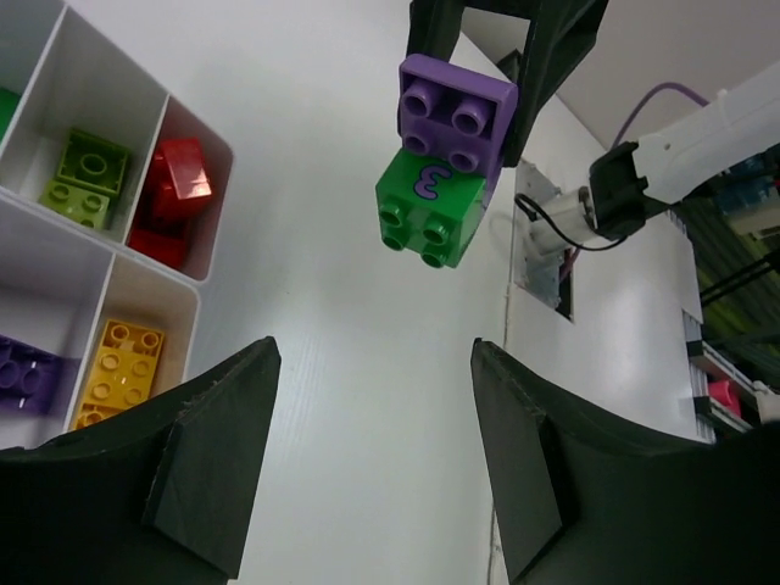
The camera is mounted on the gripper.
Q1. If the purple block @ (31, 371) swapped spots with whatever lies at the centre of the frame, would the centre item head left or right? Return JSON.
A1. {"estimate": "left"}

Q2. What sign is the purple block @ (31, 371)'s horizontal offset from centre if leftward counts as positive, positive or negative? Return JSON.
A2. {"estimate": "positive"}

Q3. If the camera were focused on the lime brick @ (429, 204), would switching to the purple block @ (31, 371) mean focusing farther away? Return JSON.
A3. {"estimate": "yes"}

